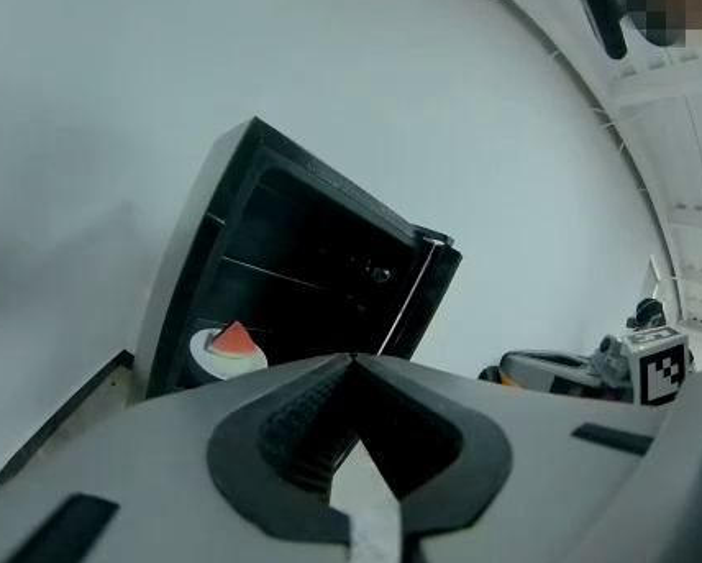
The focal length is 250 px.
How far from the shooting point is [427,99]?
90.4cm

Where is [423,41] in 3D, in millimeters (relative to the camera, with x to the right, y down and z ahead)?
(361, -1114, 803)

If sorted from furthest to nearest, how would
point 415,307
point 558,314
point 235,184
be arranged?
point 558,314 → point 415,307 → point 235,184

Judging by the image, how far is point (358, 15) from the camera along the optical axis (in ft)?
2.305

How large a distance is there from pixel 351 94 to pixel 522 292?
1.451 metres

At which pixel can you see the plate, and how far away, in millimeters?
(202, 355), 412 millimeters

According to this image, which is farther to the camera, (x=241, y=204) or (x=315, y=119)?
(x=315, y=119)

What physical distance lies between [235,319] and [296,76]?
3.028 feet

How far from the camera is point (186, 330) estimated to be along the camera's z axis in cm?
25.2

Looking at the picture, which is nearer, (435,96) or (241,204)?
(241,204)

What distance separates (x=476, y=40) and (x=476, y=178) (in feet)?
2.600

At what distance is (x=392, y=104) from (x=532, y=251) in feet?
3.831

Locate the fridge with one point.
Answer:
(297, 260)

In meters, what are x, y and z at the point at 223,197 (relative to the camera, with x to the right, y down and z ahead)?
(-0.126, -0.079, 0.217)

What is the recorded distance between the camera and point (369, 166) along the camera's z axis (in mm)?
955

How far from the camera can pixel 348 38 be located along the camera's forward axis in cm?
73.7

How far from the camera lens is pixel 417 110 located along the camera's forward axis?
2.996 ft

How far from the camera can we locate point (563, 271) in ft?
4.646

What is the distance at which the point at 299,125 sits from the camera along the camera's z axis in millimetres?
834
